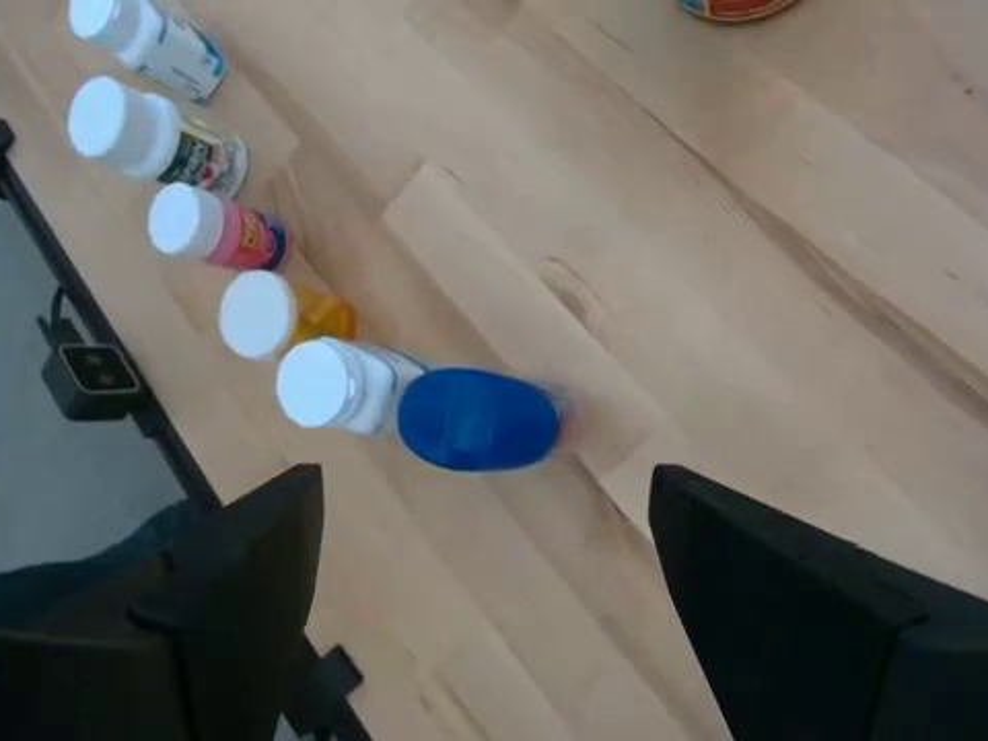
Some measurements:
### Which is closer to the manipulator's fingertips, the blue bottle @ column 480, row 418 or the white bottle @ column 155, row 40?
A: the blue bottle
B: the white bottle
A: the blue bottle

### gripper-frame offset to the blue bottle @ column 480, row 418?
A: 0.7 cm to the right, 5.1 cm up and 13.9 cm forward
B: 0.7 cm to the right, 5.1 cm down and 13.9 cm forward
B: 0.7 cm to the right, 5.1 cm down and 13.9 cm forward

